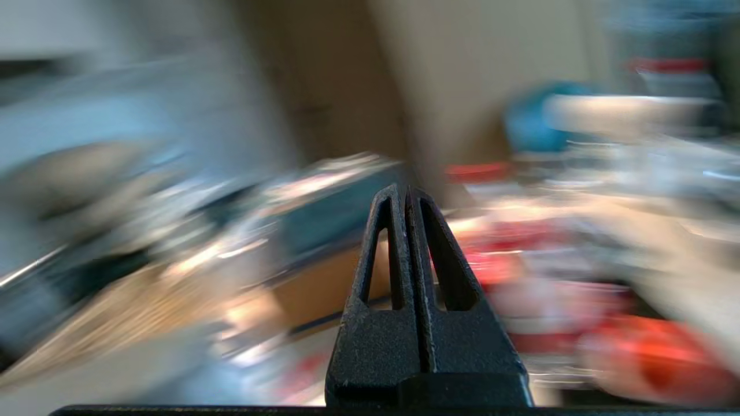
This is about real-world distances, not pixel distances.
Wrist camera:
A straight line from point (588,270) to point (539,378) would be 20.2 centimetres long.
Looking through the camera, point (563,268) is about 54.6 centimetres away.
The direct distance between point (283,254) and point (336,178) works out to 17.1 centimetres.
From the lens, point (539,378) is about 42.1 centimetres away.
